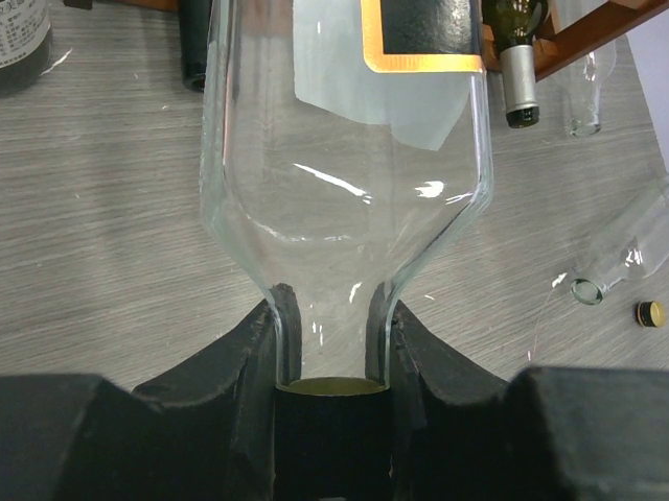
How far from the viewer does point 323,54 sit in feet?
0.316

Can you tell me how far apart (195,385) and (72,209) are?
222mm

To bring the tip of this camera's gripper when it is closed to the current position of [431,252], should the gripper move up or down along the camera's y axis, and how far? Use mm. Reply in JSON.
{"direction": "up", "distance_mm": 18}

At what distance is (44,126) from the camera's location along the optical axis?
254 mm

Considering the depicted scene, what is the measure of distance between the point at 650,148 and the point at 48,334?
0.683 m

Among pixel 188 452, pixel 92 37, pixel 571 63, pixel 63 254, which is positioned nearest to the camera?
pixel 188 452

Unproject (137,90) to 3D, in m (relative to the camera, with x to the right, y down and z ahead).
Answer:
(-0.123, -0.100, 0.282)

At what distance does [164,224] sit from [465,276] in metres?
0.245

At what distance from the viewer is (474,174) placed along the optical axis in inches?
3.93

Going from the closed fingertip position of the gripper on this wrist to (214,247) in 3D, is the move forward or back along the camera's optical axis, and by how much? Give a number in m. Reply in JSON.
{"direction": "forward", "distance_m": 0.139}

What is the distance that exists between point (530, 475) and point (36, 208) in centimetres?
27.6

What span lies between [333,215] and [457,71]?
4.1cm

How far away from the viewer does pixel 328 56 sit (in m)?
0.096

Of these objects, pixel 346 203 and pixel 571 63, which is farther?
pixel 571 63

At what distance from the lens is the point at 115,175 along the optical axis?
268 millimetres

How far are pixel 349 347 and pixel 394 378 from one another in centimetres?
1.2

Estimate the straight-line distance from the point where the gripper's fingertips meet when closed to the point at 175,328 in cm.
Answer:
15.5

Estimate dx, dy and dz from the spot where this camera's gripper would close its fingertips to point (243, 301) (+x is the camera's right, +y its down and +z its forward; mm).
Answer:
(-58, 14, 142)

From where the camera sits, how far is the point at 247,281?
0.967 ft

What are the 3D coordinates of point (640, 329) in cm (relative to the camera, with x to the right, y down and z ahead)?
(34.5, 8.9, 49.9)

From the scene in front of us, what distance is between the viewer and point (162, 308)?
10.54 inches

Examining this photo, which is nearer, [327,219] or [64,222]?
[327,219]

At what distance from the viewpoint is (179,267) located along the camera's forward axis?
0.906 ft

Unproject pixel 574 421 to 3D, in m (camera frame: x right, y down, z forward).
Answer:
(0.018, 0.013, 0.033)

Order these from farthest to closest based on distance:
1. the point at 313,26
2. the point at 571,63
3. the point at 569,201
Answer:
1. the point at 569,201
2. the point at 571,63
3. the point at 313,26

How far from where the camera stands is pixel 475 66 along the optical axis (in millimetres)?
100

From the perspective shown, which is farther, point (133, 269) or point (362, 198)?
point (133, 269)
